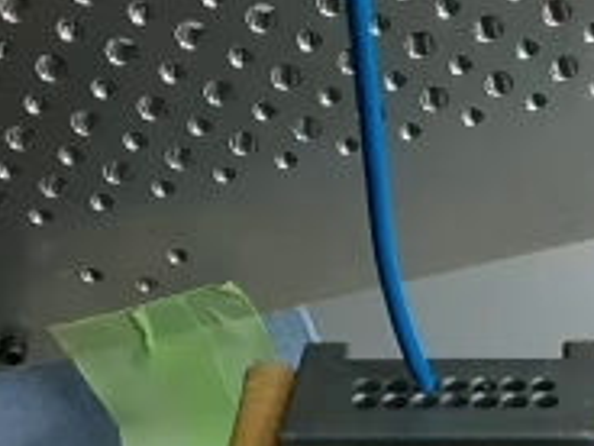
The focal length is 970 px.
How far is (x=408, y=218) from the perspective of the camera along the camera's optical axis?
325 mm

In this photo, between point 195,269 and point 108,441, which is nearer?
point 195,269

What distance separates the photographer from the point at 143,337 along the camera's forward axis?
365 millimetres

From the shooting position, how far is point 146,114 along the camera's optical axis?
0.296m

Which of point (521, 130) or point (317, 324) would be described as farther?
point (317, 324)

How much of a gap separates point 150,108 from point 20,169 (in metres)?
0.045

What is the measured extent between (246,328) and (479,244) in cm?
9.1

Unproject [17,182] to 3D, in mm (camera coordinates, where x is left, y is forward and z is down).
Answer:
(83, 313, -12)

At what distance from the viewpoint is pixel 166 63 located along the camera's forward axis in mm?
283

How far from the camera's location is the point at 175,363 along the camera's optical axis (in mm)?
372

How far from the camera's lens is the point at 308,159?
0.306 m

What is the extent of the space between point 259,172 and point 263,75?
0.119 feet

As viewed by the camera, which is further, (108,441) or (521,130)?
(108,441)

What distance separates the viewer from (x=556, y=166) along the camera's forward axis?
309 millimetres

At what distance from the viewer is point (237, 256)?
337mm

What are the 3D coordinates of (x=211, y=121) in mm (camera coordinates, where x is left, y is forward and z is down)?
(25, 296, -30)

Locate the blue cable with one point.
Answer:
(366, 117)

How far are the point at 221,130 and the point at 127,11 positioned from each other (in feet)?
0.147
